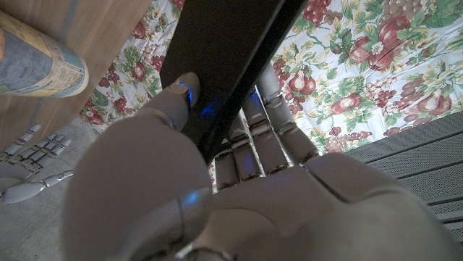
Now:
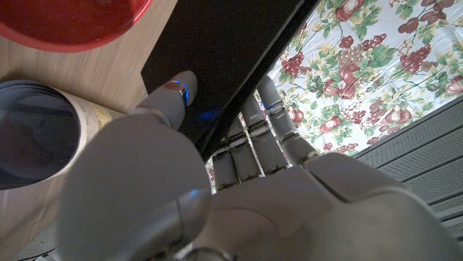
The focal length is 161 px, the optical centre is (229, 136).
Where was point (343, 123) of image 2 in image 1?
[363, 104]
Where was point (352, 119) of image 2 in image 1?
[376, 101]
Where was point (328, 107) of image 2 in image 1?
[349, 79]
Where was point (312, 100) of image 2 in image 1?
[331, 65]
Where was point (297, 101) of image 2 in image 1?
[311, 64]
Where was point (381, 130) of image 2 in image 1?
[407, 119]
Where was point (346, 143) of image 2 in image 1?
[358, 130]
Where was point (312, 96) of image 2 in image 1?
[332, 60]
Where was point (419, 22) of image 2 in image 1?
out of view
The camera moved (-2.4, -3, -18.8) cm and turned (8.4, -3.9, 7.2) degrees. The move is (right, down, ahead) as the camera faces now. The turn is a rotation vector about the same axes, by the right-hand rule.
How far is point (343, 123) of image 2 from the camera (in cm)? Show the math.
In image 1: (363, 104)
Lens distortion: small
Corrected for the turn = (363, 104) rotated by (-8.4, 3.9, -7.2) degrees = (375, 109)
Parallax in x = 375 - 343 = 32 px
Pixels from centre = 375 - 229 = 146 px
Depth = (focal length * move right - pixels from centre * move ahead) / parallax = (161 * (-2.4) - 146 * (-18.8)) / 32 = (-386.4 - (-2744.8)) / 32 = 2358.4 / 32 = 73.7 cm
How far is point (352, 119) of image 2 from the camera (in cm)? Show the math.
In image 1: (376, 101)
Lens distortion: small
Corrected for the turn = (376, 101) rotated by (-8.4, 3.9, -7.2) degrees = (388, 104)
Parallax in x = 388 - 352 = 36 px
Pixels from centre = 388 - 229 = 159 px
Depth = (focal length * move right - pixels from centre * move ahead) / parallax = (161 * (-2.4) - 159 * (-18.8)) / 36 = (-386.4 - (-2989.2)) / 36 = 2602.8 / 36 = 72.3 cm
